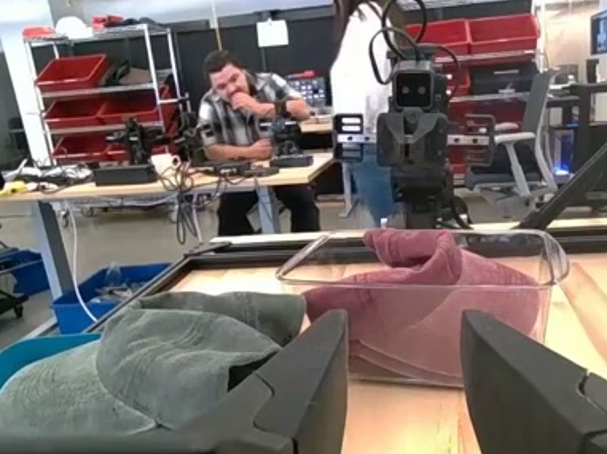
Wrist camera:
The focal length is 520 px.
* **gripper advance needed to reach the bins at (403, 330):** 0.299m
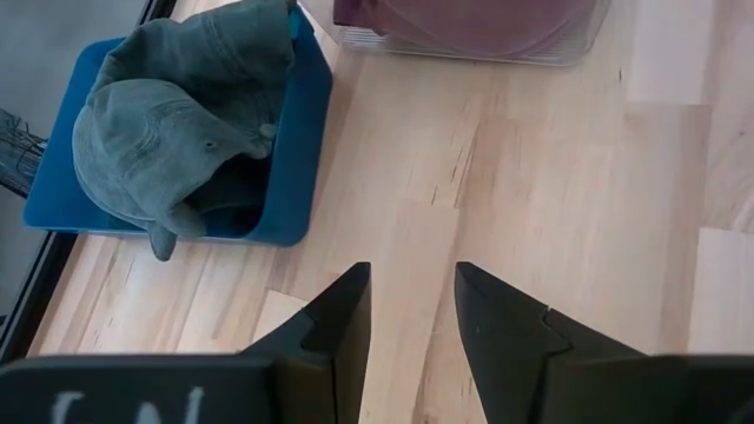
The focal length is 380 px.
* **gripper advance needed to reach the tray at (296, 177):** 0.183m
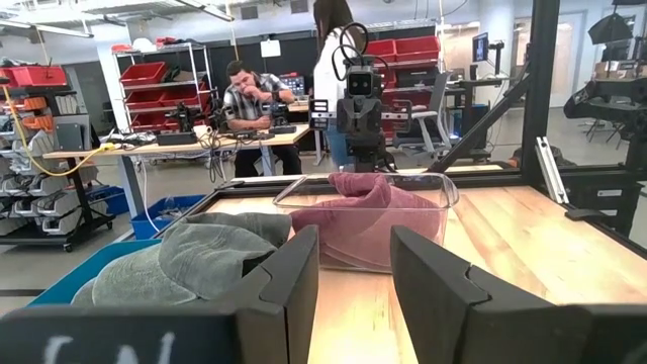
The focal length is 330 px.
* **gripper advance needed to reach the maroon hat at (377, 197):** 0.316m
